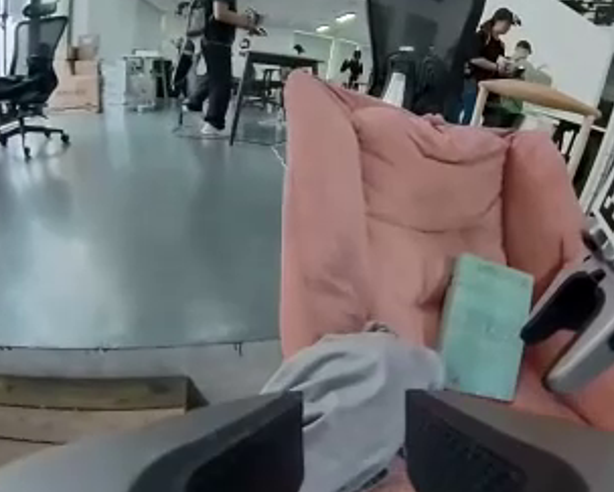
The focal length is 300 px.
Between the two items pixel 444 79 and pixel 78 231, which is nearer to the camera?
pixel 444 79

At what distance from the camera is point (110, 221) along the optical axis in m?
1.18

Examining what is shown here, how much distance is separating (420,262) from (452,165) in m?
0.20

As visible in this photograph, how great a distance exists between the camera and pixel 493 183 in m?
0.58

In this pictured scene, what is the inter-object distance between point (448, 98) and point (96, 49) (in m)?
4.32

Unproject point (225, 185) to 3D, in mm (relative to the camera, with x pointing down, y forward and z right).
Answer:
(-330, 1641, -447)

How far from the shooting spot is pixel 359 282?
41.0cm

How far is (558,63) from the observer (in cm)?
274.4

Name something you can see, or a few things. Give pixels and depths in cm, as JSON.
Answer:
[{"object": "cloth", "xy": [349, 416], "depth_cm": 23.2}]

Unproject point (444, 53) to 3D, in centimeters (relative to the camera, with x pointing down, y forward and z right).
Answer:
(-70.0, 90.9, 48.2)

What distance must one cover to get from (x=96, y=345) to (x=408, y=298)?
72.8 cm

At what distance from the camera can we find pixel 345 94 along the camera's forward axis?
0.50m

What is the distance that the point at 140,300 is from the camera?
0.83 meters

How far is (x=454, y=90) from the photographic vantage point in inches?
38.44

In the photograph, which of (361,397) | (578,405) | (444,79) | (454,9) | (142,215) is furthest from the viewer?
(142,215)

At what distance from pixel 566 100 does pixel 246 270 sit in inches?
43.07

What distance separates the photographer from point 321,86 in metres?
0.47

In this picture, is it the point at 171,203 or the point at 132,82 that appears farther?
the point at 132,82
